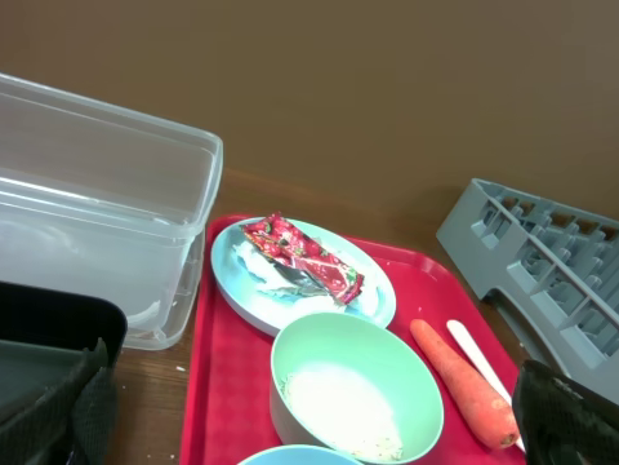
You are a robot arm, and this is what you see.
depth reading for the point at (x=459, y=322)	44 cm.
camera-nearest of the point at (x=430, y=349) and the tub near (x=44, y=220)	The tub near (x=44, y=220).
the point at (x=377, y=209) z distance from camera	63 cm.
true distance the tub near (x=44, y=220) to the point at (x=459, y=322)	38 cm.
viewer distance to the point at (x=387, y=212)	64 cm.
